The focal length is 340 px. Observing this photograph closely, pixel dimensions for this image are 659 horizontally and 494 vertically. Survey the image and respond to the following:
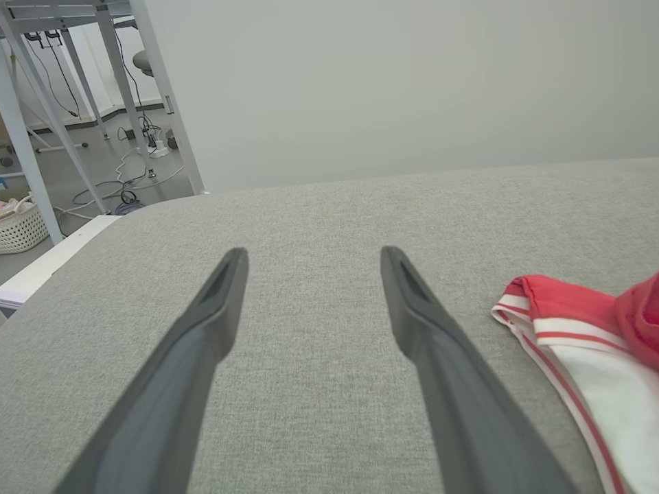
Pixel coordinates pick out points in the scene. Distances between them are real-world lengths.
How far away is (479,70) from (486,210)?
0.37m

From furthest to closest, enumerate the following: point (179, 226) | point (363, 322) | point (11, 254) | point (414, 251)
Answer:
point (11, 254) > point (179, 226) > point (414, 251) > point (363, 322)

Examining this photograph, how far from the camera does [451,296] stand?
257mm

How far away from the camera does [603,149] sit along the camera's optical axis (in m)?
0.65

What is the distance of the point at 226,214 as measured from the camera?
0.40 metres

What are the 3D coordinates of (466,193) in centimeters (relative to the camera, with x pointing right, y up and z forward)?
(15.3, 6.1, 38.4)

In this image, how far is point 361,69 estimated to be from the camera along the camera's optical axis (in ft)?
1.91

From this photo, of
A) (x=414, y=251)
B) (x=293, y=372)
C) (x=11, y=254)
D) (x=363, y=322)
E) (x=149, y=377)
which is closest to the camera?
(x=149, y=377)

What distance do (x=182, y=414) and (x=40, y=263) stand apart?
0.92 m

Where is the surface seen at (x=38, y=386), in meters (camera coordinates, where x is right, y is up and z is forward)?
(-0.218, -0.106, 0.230)

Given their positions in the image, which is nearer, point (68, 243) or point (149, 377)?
point (149, 377)

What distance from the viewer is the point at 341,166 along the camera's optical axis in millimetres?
697

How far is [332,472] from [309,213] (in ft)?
0.84

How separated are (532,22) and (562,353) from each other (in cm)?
57.3

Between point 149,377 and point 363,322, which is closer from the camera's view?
point 149,377

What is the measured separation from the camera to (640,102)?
1.962 feet

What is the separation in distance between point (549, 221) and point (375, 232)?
0.518ft

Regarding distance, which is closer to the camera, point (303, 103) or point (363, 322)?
point (363, 322)

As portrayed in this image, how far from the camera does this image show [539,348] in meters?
0.21

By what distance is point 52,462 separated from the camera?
18.7cm

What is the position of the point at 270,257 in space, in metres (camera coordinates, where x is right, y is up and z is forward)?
(-0.056, -0.010, 0.317)

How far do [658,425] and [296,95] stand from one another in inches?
24.46

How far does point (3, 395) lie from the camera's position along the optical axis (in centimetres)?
22.7
